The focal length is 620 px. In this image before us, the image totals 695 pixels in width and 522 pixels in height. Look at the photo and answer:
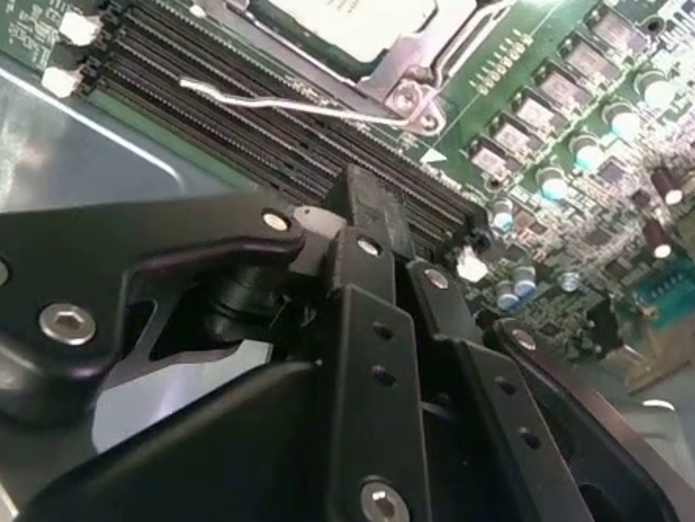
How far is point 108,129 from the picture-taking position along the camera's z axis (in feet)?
0.69

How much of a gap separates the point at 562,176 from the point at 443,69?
5.5cm

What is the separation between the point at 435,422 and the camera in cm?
9.4

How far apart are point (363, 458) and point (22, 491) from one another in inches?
1.43

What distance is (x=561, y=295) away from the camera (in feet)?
0.81

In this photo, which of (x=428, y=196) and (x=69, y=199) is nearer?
(x=69, y=199)

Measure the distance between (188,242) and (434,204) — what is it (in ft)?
0.46

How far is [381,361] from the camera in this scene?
88 mm

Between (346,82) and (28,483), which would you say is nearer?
(28,483)

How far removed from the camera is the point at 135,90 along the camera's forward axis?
203 millimetres

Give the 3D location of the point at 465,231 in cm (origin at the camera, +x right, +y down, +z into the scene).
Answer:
(4.1, -1.1, 21.9)

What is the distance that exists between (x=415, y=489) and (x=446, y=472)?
1.7cm

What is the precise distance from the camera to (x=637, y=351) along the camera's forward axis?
8.92 inches

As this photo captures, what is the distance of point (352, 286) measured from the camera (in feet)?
0.34

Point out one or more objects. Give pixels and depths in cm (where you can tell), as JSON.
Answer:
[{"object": "socket", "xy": [423, 43], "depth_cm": 18.0}, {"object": "thin wire lever", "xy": [274, 102]}]

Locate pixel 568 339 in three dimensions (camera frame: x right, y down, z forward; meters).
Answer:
(0.091, 0.032, 0.260)

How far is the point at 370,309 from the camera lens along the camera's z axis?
3.90 inches

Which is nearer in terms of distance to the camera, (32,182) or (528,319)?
(32,182)
